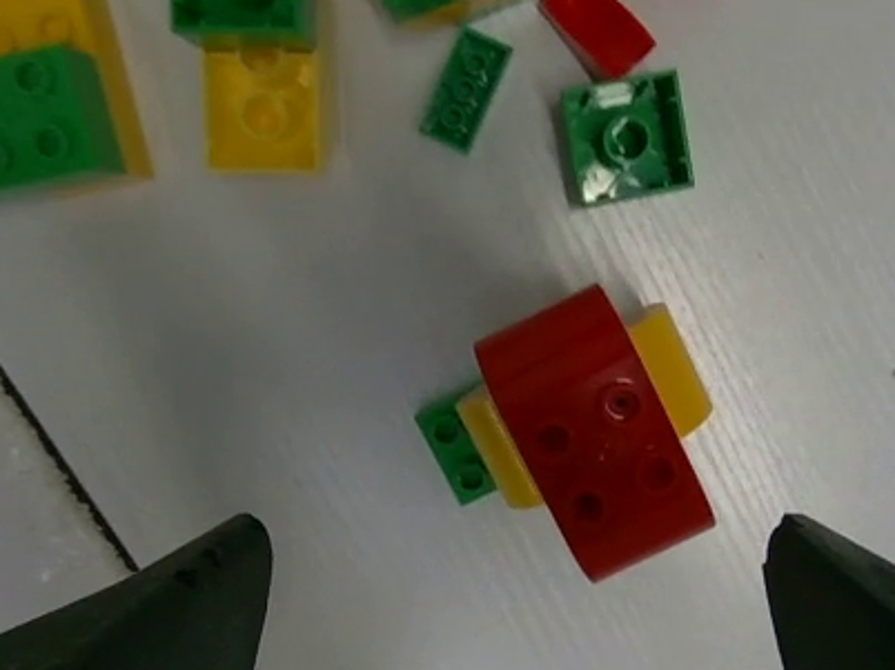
A sideways reach starts at the red lego near (564, 372) and ends at the green square lego near (18, 121). Which image direction is that, left or right? -> left
Pushing the red lego near (564, 372) over toward the green square lego near (18, 121): left or right, camera view? -> left
If you slide a card upward over the picture from the bottom, which of the red lego near (564, 372) or the green square lego near (18, 121) disappears sooner? -> the red lego
